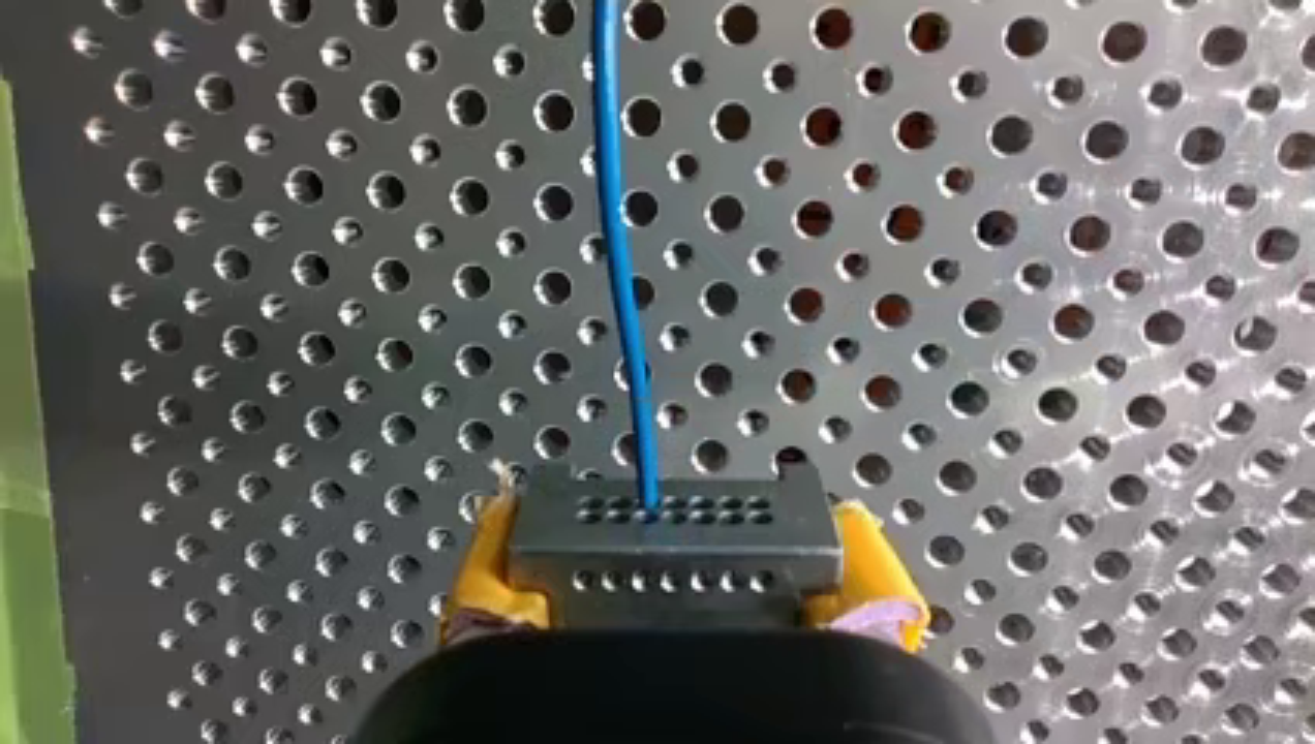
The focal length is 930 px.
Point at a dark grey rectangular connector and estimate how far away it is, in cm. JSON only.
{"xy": [717, 559], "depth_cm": 11.6}
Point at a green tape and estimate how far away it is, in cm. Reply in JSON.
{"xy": [35, 661], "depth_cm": 27.6}
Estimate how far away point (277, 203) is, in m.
0.224
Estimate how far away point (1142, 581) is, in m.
0.232
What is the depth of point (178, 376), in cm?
24.2
